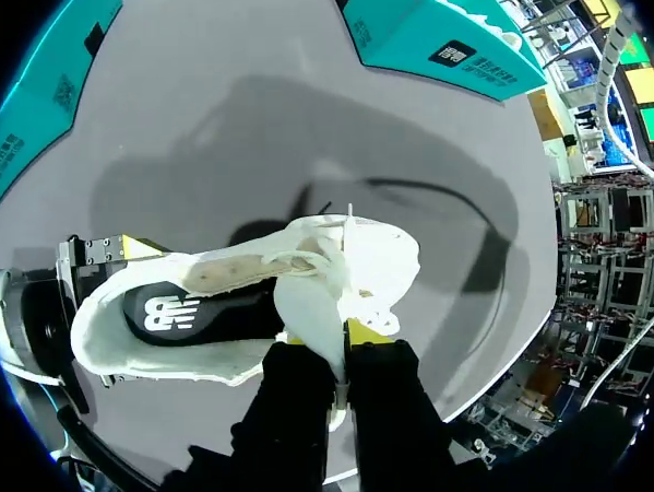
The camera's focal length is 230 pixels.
Question: Along the viewing direction, how far away is the point at (460, 109) in cm?
Answer: About 28.1 cm from the camera.

Question: The black insole located at (193, 307) is how far from the camera in cm?
Answer: It's roughly 16.2 cm from the lens.

Question: What distance separates the point at (215, 101) from the camera in cm?
Answer: Maybe 18.5 cm.

Question: How much distance separates the camera from the point at (391, 210) in cm?
Answer: 24.9 cm or so.

Question: From the camera, how far is the point at (528, 269) in cm?
Answer: Roughly 37.1 cm from the viewpoint.

Question: how far the point at (391, 210) from the black insole located at (193, 307)
In cm, please.
Answer: Best guess: 21.9 cm.

Question: Could you check if the point at (453, 102) is closer to the camera than 50 cm? (yes/no)
Answer: Yes

